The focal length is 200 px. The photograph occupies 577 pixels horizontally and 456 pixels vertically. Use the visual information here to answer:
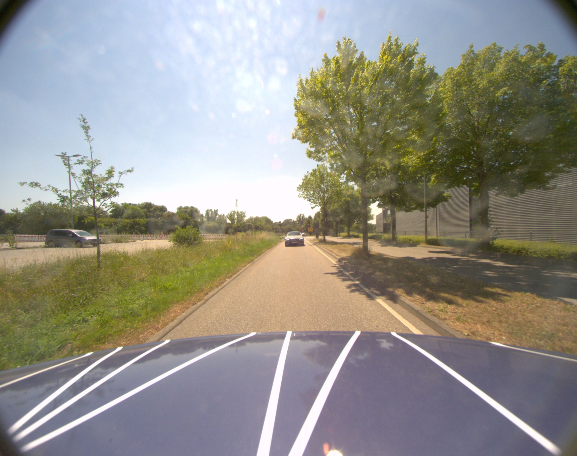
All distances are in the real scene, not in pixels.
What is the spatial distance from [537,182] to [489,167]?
2.70m

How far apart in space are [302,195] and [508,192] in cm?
1640

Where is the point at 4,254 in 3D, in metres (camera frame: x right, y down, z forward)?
(-20.98, 1.77, 14.92)

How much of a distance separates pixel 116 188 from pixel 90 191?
1282 mm

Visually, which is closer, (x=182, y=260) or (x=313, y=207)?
(x=182, y=260)

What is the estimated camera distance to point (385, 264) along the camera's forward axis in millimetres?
7605

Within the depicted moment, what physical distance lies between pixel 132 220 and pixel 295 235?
262 ft

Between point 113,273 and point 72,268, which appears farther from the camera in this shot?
point 72,268

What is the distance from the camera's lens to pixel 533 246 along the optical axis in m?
11.5

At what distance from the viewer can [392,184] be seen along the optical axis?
56.5 feet

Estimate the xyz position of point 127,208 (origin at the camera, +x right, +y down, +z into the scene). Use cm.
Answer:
(-531, -72, 663)

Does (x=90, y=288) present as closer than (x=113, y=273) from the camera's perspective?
Yes

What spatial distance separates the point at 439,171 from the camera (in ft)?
34.7

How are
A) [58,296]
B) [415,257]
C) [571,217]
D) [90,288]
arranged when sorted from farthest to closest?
[571,217]
[415,257]
[90,288]
[58,296]

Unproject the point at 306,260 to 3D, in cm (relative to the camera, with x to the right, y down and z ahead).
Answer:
(83, 151, 1024)

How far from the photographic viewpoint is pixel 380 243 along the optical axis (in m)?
18.3

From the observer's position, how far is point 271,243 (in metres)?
22.8

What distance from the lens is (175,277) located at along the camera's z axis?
255 inches

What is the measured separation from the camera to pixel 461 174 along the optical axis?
1081 centimetres

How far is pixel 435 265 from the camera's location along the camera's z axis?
7.80 metres

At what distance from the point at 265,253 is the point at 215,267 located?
235 inches

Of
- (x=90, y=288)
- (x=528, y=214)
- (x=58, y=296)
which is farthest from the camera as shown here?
(x=528, y=214)

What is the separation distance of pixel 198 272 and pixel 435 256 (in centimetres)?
1052
